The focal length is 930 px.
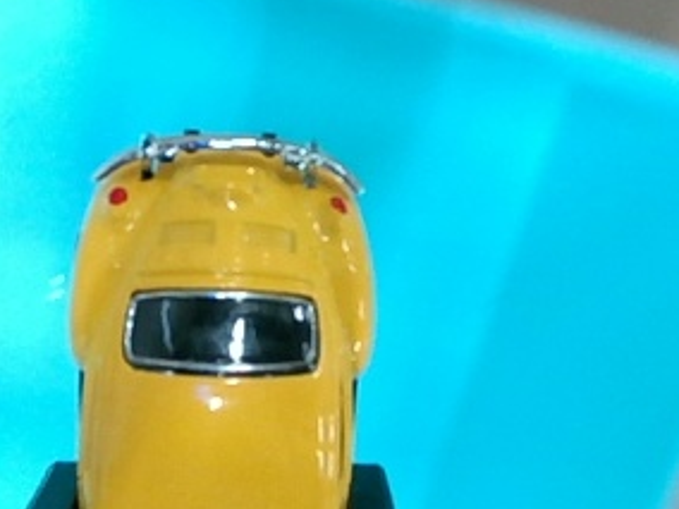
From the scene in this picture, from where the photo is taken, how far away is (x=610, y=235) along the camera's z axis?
0.292 meters

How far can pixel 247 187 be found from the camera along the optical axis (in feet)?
0.456

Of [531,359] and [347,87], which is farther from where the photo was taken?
[531,359]

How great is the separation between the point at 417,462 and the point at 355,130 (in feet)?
0.436

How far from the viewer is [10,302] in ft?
0.923

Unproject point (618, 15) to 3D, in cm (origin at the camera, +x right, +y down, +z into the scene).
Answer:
(9.3, -8.0, 31.0)

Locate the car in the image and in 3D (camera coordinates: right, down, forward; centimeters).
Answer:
(218, 467), at (-1.7, 2.9, 13.0)

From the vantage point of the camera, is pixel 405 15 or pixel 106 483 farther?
pixel 405 15

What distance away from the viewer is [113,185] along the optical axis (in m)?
0.142

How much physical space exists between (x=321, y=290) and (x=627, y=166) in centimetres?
18.2

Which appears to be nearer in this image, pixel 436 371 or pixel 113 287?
pixel 113 287

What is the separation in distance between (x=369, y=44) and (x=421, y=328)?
10.4 cm

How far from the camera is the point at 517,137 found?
1.028ft

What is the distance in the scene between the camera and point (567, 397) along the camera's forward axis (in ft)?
0.995

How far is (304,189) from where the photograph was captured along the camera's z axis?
14.3cm

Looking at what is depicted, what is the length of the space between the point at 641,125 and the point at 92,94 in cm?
16.4

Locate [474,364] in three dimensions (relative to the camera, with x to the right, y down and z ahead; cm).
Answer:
(4.8, 3.9, 34.6)

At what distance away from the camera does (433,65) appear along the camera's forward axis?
293mm
